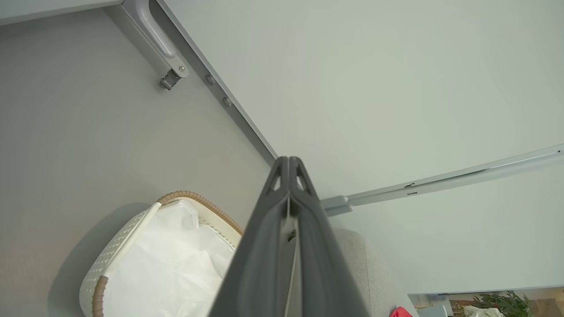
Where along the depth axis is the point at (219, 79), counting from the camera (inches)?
I'd estimate 27.1in.
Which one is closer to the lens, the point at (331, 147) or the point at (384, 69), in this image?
The closer one is the point at (384, 69).
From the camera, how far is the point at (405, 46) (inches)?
Somewhere near 20.6in.
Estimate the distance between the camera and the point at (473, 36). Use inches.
About 18.7in.
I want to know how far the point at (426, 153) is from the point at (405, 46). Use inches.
That's roughly 14.3in.
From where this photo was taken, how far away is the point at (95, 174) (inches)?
Maybe 15.8in.
